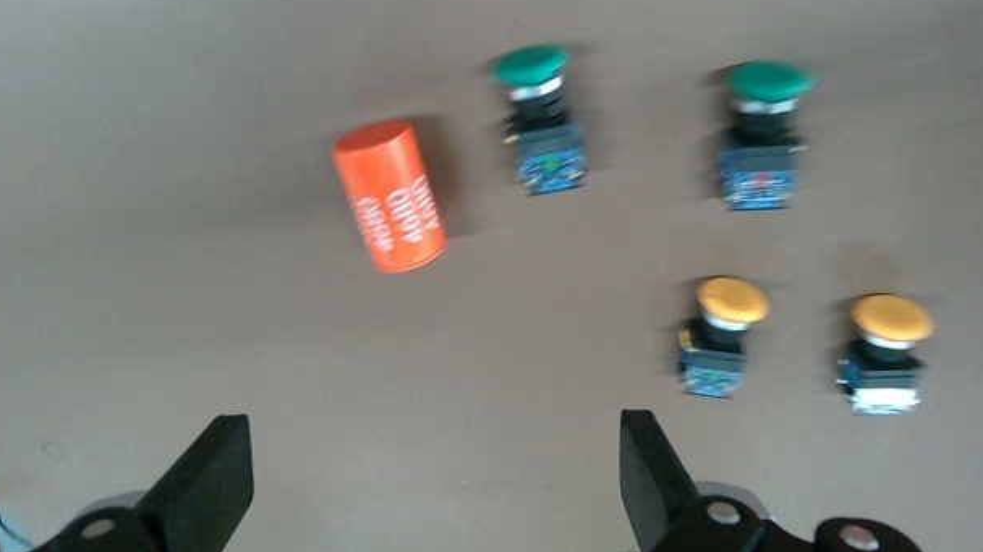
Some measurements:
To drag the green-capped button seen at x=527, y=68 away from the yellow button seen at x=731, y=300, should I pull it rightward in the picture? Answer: No.
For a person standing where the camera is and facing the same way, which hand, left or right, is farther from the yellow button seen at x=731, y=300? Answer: Left.
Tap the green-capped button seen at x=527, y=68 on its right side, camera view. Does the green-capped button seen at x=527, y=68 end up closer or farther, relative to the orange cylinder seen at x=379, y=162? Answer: Closer.
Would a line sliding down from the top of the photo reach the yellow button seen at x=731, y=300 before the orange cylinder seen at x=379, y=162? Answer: No.
